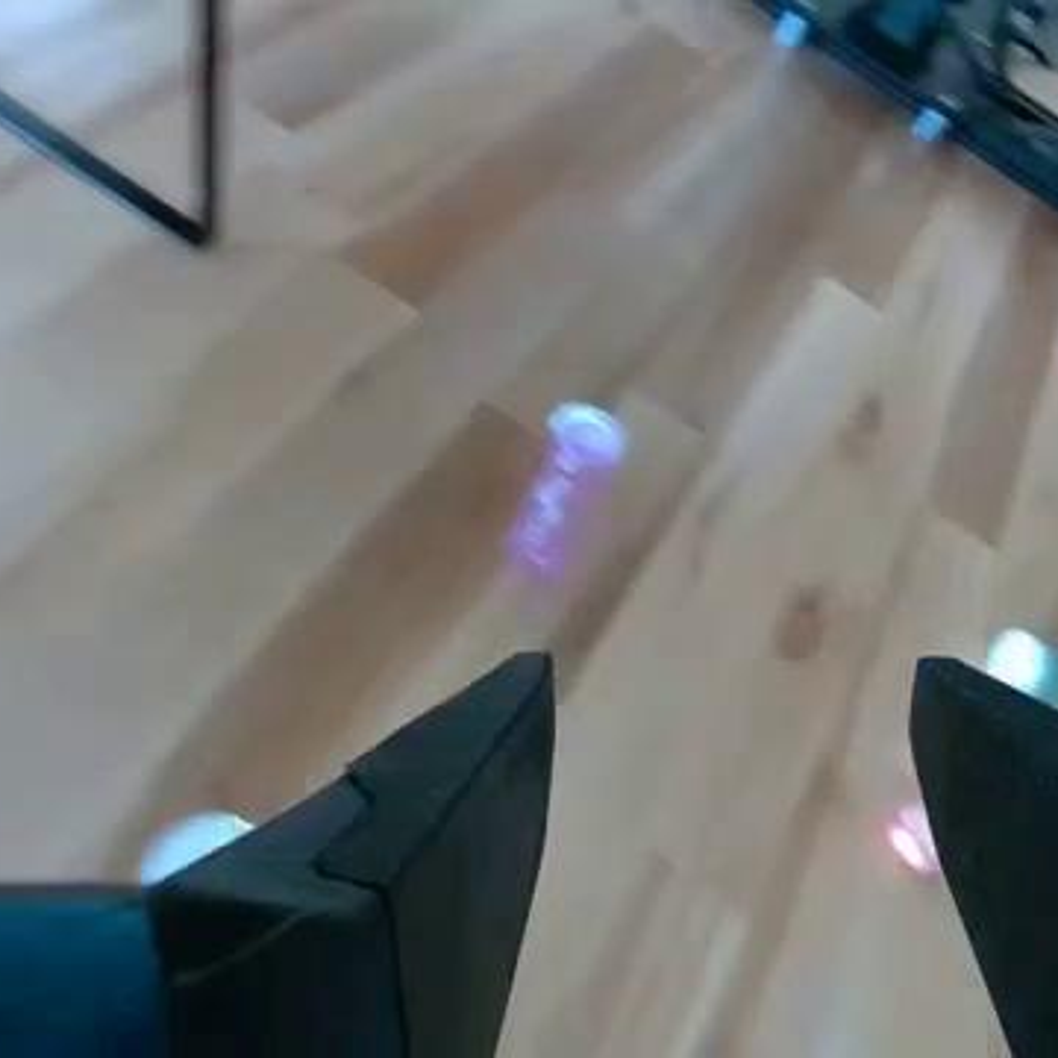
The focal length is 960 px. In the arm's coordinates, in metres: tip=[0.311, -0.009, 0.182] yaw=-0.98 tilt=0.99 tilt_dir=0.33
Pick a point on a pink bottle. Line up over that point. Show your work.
Pink bottle: pixel (583, 456)
Spot straight below the gripper: (444, 978)
Gap right in the picture ≈ 0.028 m
Gap up in the picture ≈ 0.182 m
Picture right, in the arm's axes = (cos(yaw), sin(yaw)) = (cos(-0.98), sin(-0.98)) = (0.557, -0.830)
Picture up, in the arm's axes = (-sin(yaw), cos(yaw)) = (0.830, 0.557)
Move = gap right × picture right + gap up × picture up = 0.028 × (0.557, -0.830) + 0.182 × (0.830, 0.557) = (0.167, 0.078) m
Target = tip + move = (0.311, -0.009) + (0.167, 0.078) = (0.478, 0.069) m
Length of the move = √(0.167² + 0.078²) = 0.184 m
Lined up before moving (within 0.02 m)? 0.184 ≥ 0.02, so no
